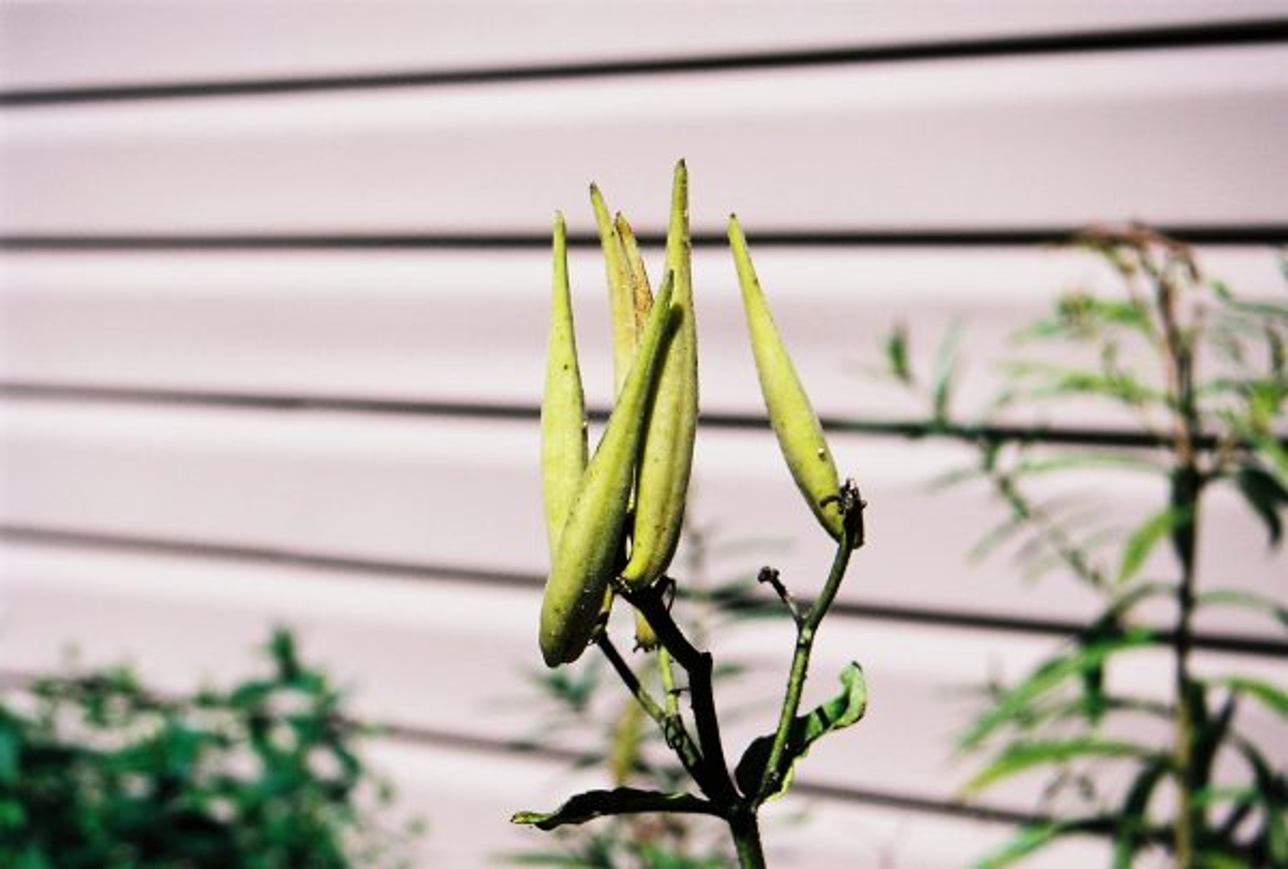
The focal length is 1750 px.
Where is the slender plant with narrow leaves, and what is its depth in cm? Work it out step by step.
Position in the image: (649, 522)
Endpoints: (681, 161), (739, 863)
Size in pixels = sqrt((739 - 681)**2 + (863 - 161)**2) = 704 px
Actual size ~ 15.5 cm
Distance = focal length * actual size / size in pixels = 1750 * 15.5 / 704 = 38.5 cm
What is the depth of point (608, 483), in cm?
37.5
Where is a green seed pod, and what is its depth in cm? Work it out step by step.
Position in the image: (670, 419)
Endpoints: (649, 582), (683, 161)
Size in pixels = sqrt((683 - 649)**2 + (582 - 161)**2) = 422 px
Actual size ~ 9.3 cm
Distance = focal length * actual size / size in pixels = 1750 * 9.3 / 422 = 38.6 cm
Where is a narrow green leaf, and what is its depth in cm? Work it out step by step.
Position in the image: (615, 807)
Endpoints: (511, 818), (713, 805)
Size in pixels = sqrt((713 - 511)**2 + (818 - 805)**2) = 202 px
Actual size ~ 4.6 cm
Distance = focal length * actual size / size in pixels = 1750 * 4.6 / 202 = 39.9 cm
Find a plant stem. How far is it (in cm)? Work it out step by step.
Position in the image: (810, 631)
Endpoints: (758, 803), (857, 490)
Size in pixels = sqrt((857 - 758)**2 + (803 - 490)**2) = 328 px
Actual size ~ 7.4 cm
Distance = focal length * actual size / size in pixels = 1750 * 7.4 / 328 = 39.5 cm
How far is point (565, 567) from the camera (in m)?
0.377
